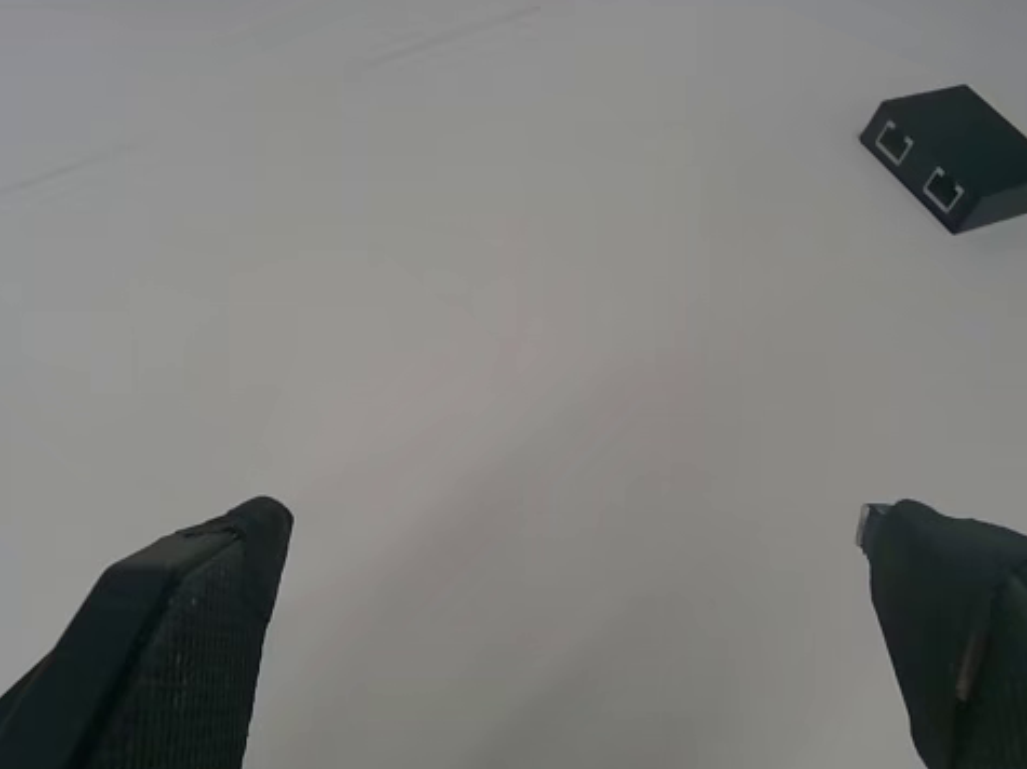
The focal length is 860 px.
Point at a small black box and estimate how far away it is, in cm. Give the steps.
Position in the image: (969, 165)
Opposite edges: (904, 98), (1022, 215)
Size in pixels = sqrt((1022 - 904)**2 + (215 - 98)**2) = 166 px
Real size ~ 6.3 cm
Depth = focal length * real size / size in pixels = 860 * 6.3 / 166 = 32.6 cm
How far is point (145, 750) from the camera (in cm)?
6.6
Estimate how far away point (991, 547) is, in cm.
7.8
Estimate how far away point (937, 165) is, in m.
0.310
